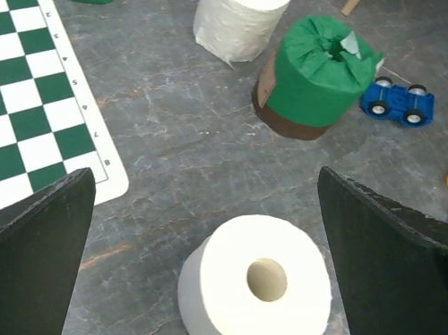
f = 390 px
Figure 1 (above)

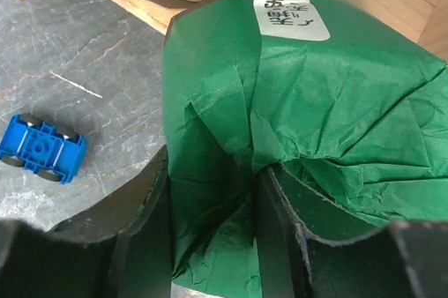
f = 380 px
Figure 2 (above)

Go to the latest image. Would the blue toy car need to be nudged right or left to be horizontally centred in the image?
right
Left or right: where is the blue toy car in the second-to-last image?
right
